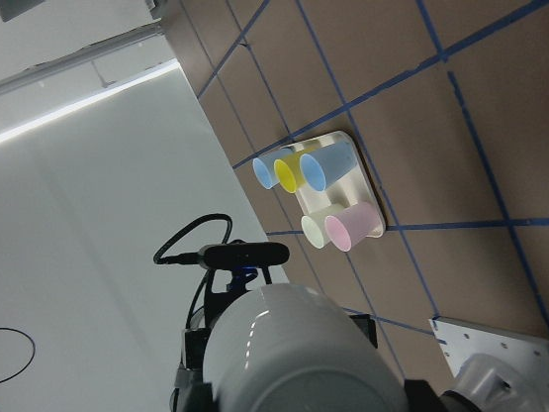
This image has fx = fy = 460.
What does the IKEA cup at (347, 227) measure across?
A) 1.3 inches B) 2.5 inches
Answer: B
The IKEA cup at (347, 227), length end to end?
A) 6.8 inches B) 2.2 inches C) 11.9 inches D) 3.9 inches
Answer: D
